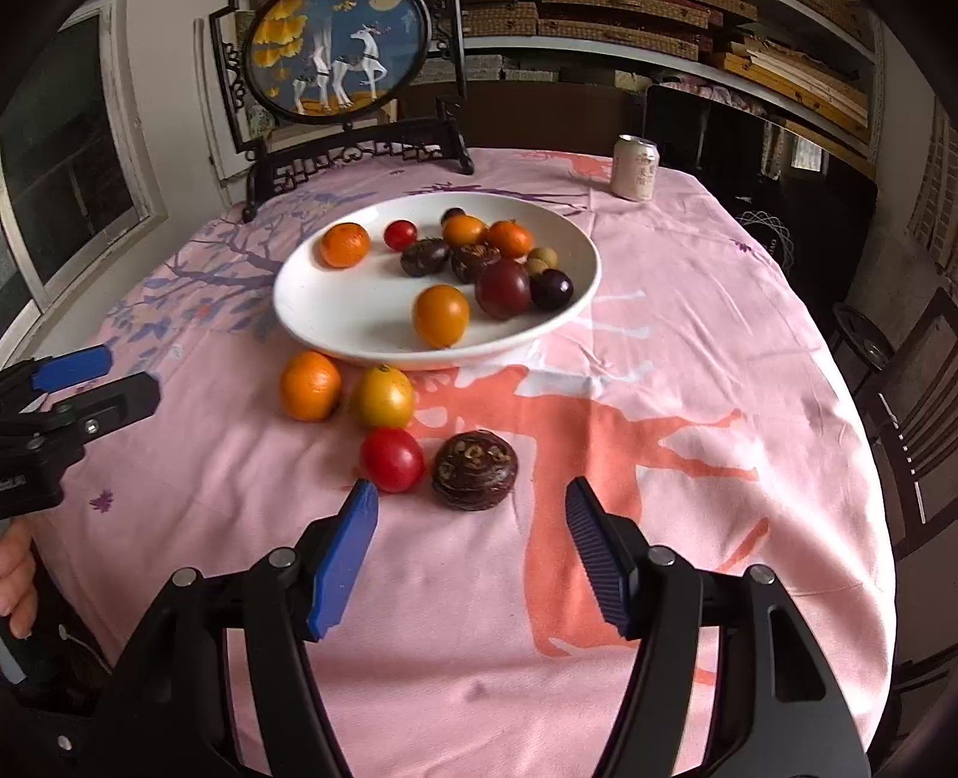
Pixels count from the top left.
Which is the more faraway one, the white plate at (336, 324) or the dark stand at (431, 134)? dark stand
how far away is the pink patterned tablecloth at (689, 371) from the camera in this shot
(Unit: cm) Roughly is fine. 22
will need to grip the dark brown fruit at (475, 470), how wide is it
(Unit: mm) 40
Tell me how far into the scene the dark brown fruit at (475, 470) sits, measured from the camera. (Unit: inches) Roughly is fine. 6
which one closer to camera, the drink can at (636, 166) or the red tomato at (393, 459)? red tomato
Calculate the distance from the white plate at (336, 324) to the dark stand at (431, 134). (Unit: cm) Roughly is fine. 47
